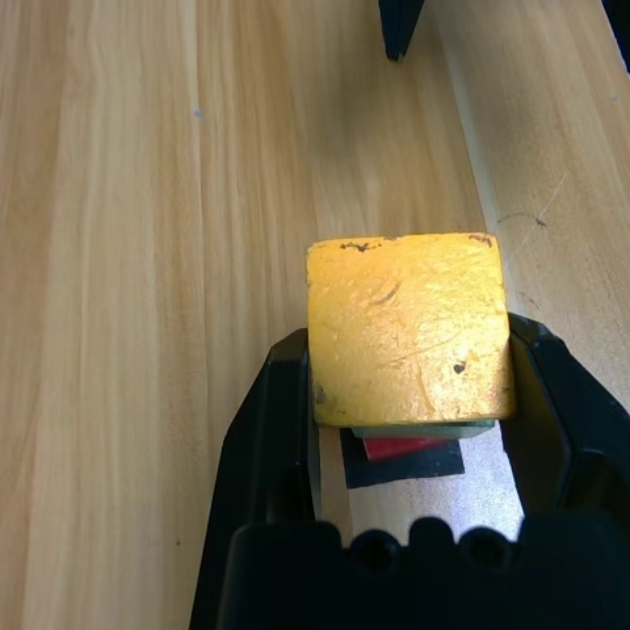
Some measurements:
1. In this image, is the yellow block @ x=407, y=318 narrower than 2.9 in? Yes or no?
yes
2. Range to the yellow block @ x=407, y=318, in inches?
about 4.2 in
